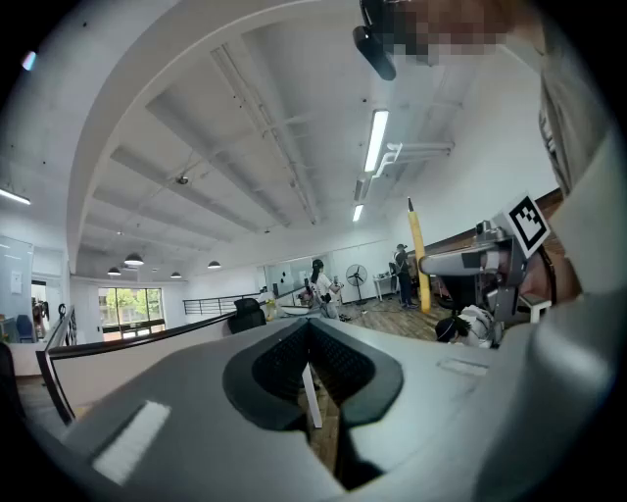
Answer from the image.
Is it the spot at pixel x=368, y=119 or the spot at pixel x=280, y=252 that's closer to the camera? spot at pixel x=368, y=119
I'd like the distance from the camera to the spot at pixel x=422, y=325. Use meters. 2.20
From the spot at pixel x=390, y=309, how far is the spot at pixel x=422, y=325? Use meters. 1.48
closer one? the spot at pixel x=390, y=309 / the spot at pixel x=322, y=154 spot at pixel x=322, y=154
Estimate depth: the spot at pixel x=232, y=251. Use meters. 6.37
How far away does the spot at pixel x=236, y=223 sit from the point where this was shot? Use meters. 4.98
